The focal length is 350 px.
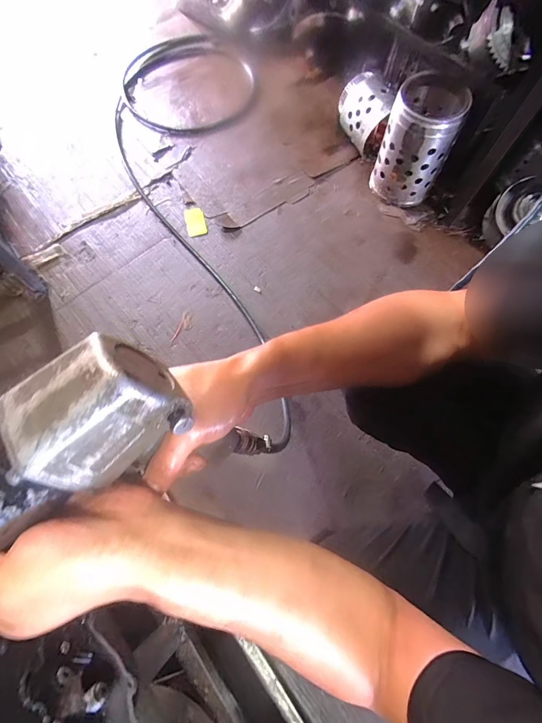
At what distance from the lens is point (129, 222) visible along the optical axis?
95.6 centimetres

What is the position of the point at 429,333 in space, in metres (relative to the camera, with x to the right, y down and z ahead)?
(0.159, -0.029, 0.349)

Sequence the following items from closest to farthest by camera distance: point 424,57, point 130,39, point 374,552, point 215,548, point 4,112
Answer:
point 215,548 → point 374,552 → point 424,57 → point 130,39 → point 4,112

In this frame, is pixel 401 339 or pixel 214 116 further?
pixel 214 116

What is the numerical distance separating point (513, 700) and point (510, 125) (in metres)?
0.98

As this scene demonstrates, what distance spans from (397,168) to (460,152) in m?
0.15

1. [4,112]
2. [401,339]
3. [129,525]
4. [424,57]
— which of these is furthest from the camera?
[4,112]

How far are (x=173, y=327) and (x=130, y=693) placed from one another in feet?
2.17

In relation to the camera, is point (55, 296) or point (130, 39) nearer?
point (55, 296)

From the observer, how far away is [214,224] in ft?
3.06

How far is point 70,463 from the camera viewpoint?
0.20 meters

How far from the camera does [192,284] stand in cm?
88.5

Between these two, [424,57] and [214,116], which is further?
[214,116]

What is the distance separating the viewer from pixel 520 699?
22.9 cm

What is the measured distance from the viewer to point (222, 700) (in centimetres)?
51.3

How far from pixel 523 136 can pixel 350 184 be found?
0.40 meters

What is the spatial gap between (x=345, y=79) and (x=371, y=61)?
91mm

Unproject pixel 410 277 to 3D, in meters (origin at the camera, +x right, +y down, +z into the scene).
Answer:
(0.363, -0.218, 0.897)

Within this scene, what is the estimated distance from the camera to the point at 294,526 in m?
0.74

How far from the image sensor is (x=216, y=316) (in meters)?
0.86

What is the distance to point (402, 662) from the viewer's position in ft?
0.93

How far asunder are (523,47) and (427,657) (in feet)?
2.99

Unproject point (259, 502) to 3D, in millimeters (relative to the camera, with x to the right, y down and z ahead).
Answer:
(-23, 297, 752)
